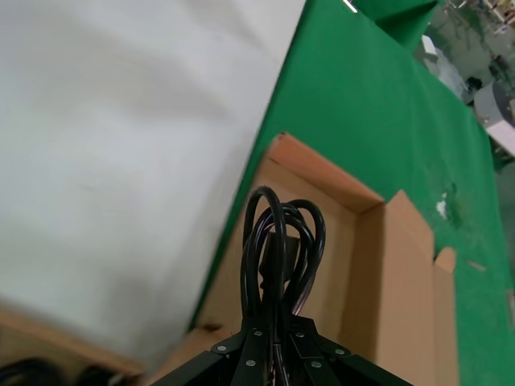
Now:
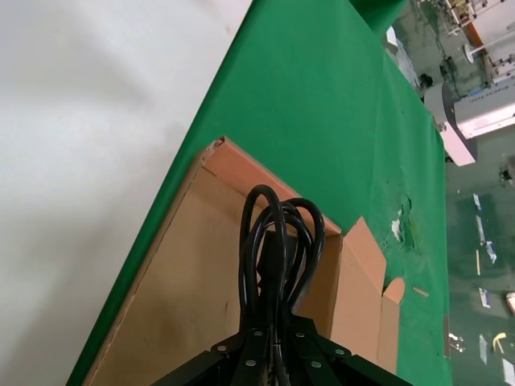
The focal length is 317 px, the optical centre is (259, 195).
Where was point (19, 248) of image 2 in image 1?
[169, 206]
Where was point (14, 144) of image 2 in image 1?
[159, 146]
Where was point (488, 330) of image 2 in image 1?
out of view
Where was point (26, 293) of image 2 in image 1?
[175, 232]
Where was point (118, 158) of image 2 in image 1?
[216, 153]
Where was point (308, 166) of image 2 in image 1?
[352, 156]
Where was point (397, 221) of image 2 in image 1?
[442, 202]
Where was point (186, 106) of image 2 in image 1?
[255, 117]
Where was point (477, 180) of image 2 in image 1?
out of view
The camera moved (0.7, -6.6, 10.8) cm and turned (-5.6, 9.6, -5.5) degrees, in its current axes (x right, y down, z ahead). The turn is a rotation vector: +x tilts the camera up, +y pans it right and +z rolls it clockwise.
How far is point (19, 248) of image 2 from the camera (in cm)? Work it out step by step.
Same point in image 1: (169, 206)
Lens distortion: small
With the camera's turn undone = (169, 206) rotated by (5.6, -9.6, 5.5) degrees = (109, 163)
Parallax in x = 109 - 19 = 90 px
Pixels from centre = 109 - 259 = -150 px
Depth = (focal length * move right - pixels from centre * move ahead) / parallax = (317 * 0.7 - (-150) * 10.8) / 90 = (221.9 - (-1620)) / 90 = 1841.9 / 90 = 20.5 cm
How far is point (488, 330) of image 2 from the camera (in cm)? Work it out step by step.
Same point in image 1: out of view, so can't triangulate
Depth by eye ≈ 278.6 cm
